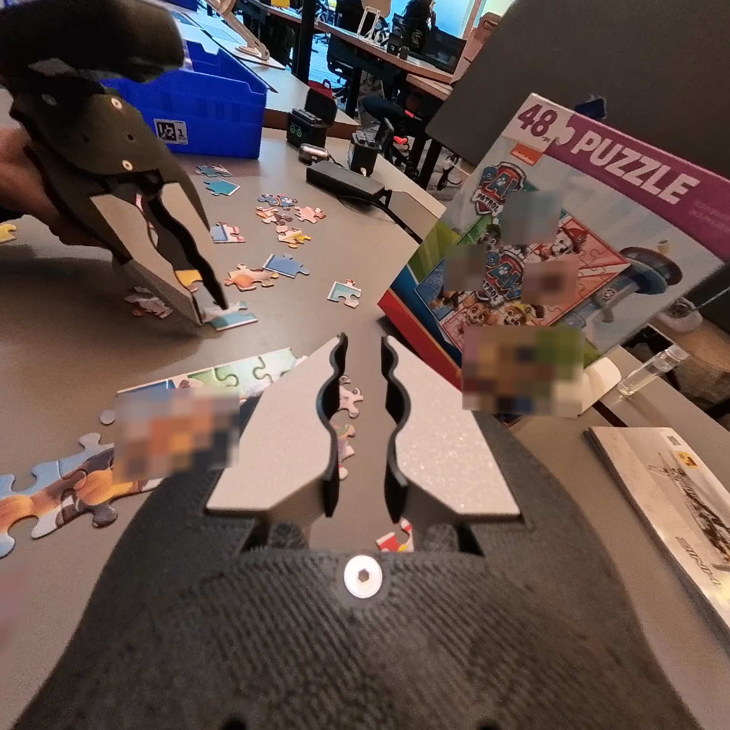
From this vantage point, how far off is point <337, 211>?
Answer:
19.4 in
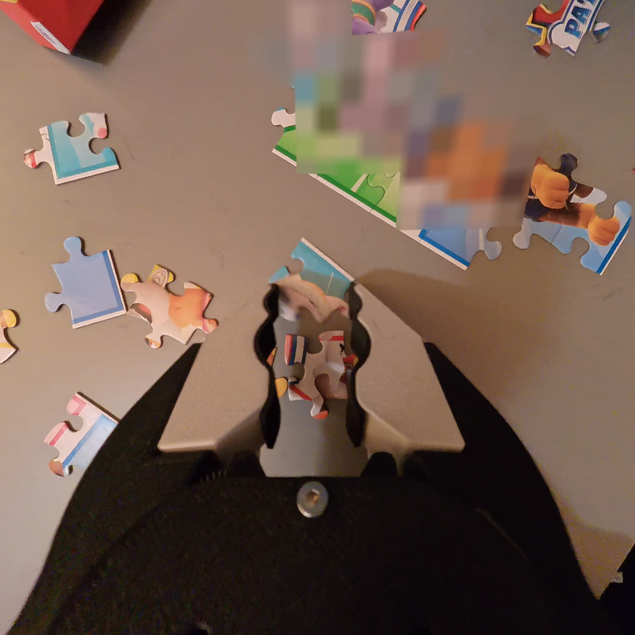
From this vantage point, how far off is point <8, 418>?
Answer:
6.0 in
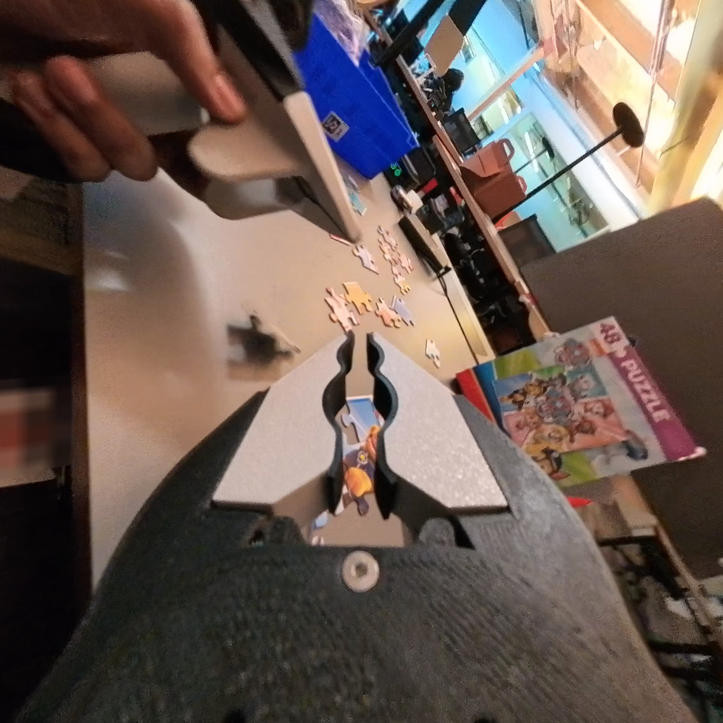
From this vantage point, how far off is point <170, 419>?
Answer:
6.0 in
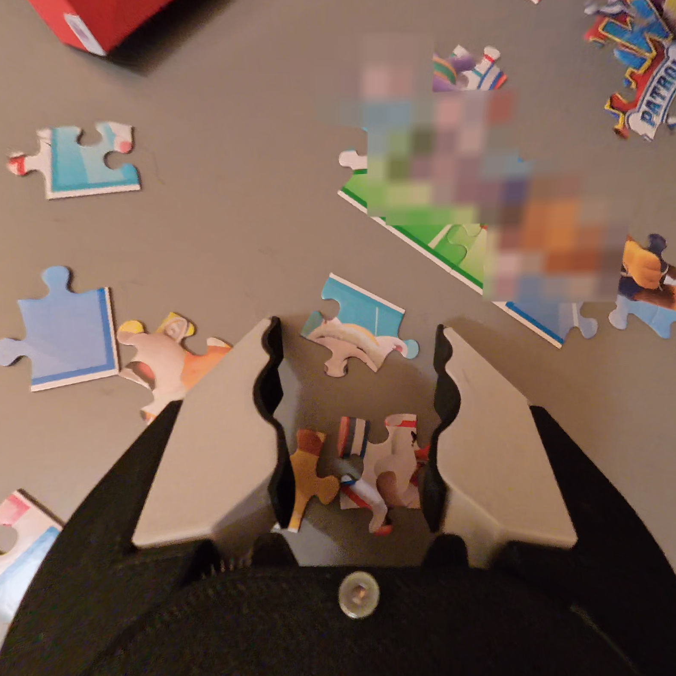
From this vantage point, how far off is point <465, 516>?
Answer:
2.5 in
